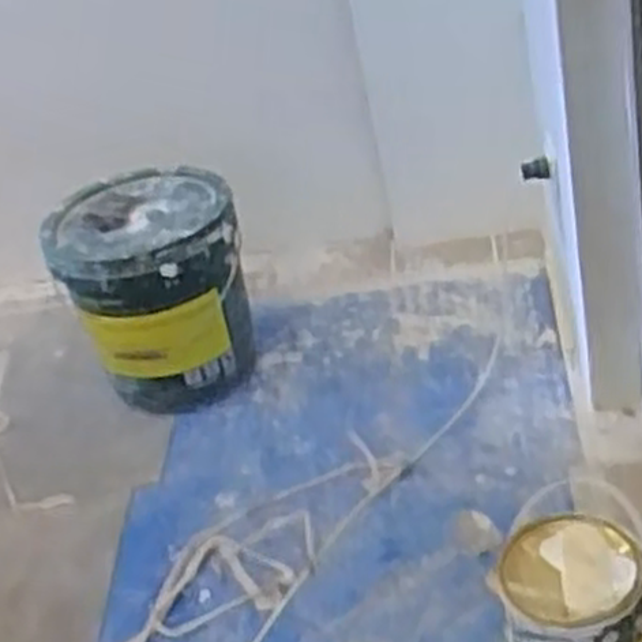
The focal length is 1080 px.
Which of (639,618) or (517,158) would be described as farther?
(517,158)

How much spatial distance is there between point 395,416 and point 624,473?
15.93 inches

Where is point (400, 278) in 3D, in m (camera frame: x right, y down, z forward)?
(0.147, -0.078, 1.997)

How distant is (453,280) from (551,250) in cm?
22.2

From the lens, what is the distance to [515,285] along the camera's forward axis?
75.02 inches

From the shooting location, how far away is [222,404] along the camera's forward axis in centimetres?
177.1

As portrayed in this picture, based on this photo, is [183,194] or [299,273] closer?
[183,194]

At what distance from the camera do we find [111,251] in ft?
5.246

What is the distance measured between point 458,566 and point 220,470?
41.4 cm

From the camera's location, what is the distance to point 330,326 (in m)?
1.882

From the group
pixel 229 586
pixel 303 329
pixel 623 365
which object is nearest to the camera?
pixel 229 586

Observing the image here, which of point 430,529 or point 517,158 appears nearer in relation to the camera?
point 430,529

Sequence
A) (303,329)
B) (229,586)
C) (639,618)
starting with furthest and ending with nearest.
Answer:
(303,329) → (229,586) → (639,618)

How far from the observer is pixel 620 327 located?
1.675m

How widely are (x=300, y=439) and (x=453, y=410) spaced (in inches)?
9.40

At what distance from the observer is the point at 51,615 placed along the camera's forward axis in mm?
1486

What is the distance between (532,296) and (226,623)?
80.5cm

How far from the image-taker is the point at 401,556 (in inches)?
56.51

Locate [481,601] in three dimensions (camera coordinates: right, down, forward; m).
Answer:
(0.207, 0.360, 1.380)

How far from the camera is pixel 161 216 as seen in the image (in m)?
1.685

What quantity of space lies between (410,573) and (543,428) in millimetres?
323

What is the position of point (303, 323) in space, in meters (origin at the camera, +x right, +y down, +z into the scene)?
(-0.028, 0.005, 1.886)

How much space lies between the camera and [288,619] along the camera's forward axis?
1.449 meters
